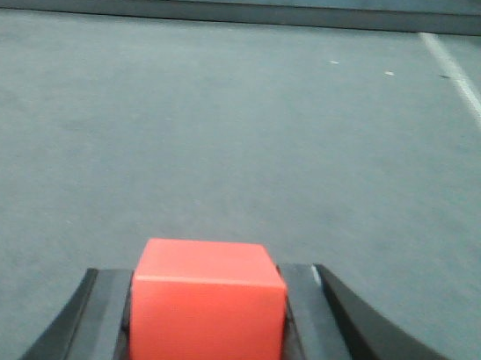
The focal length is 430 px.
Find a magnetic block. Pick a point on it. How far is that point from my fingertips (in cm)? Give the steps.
Where the fingertips would meet: pixel (199, 286), depth ≈ 12.0 cm
Magnetic block: pixel (208, 299), depth ≈ 9.5 cm
Ahead = object depth − fingertip depth = 9.5 − 12.0 = -2.5 cm
Right of the fingertips ≈ 0.2 cm
Down from the fingertips ≈ -0.4 cm
Total distance = √(ahead² + right² + down²) = √((-2.5)² + 0.2² + (-0.4)²) = 2.5 cm
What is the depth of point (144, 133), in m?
0.61
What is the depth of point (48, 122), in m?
0.63
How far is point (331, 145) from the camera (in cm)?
58.3
